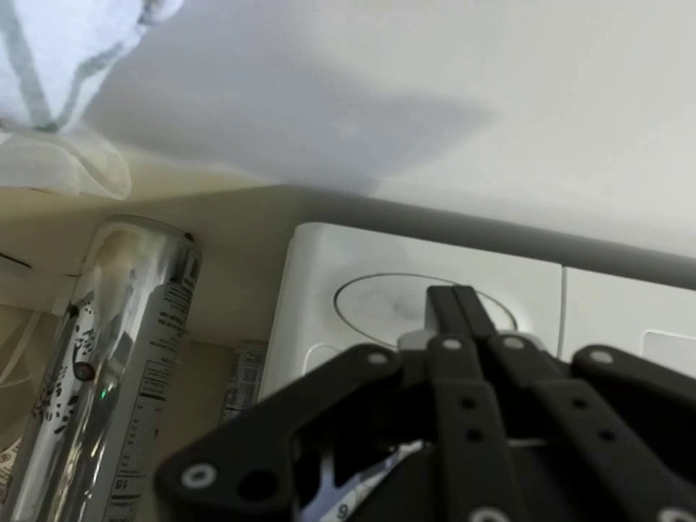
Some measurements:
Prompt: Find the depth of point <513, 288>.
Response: Roughly 18.5 cm from the viewpoint.

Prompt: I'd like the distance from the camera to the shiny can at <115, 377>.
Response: Depth: 23.0 cm.

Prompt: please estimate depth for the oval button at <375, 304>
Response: It's 17.8 cm away.

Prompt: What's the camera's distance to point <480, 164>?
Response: Close to 16.8 cm.

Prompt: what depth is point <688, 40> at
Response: The camera is 11.1 cm from point <688, 40>.

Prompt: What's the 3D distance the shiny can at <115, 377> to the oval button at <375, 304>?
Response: roughly 12.6 cm

